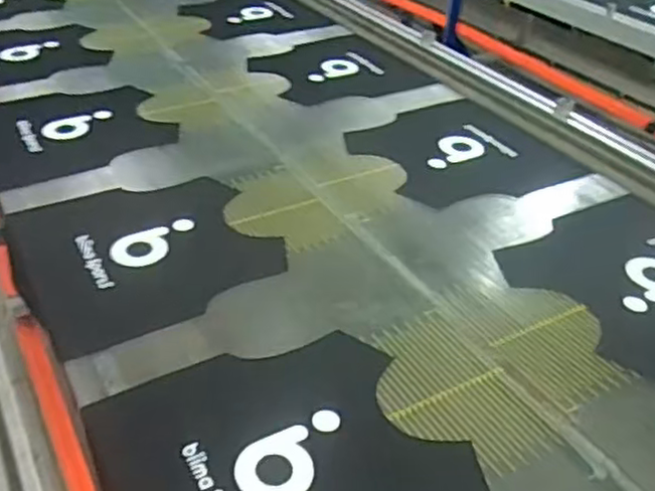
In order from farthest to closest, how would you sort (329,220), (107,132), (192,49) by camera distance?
(192,49), (107,132), (329,220)

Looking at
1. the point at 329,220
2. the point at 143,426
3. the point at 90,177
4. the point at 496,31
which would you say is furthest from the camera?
the point at 496,31

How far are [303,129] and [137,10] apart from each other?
0.94 meters

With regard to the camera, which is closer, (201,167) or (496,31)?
(201,167)

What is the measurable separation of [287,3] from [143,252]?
4.474 feet

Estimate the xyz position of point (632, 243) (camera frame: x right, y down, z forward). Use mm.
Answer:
(523, -3, 1231)

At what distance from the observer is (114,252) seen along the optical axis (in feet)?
3.81

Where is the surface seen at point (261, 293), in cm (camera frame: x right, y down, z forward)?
(-10.7, 7.7, 111.6)

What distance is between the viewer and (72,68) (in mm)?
1811

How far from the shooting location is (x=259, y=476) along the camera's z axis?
0.81 metres

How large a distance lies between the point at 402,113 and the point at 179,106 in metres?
0.52

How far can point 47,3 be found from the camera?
2187 mm

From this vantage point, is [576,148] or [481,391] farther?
[576,148]

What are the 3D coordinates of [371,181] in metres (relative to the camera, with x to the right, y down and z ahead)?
(0.087, -0.126, 1.381)

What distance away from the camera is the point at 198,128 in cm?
155.4

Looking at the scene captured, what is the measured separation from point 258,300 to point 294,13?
1341 mm

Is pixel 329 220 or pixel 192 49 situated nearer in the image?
pixel 329 220

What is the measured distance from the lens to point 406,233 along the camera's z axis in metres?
1.36

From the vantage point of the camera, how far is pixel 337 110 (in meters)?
1.65

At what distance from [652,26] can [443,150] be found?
41.40 inches

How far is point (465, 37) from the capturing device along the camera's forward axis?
2806 mm

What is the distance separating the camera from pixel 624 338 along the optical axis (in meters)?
1.09

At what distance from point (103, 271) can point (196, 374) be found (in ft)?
0.92
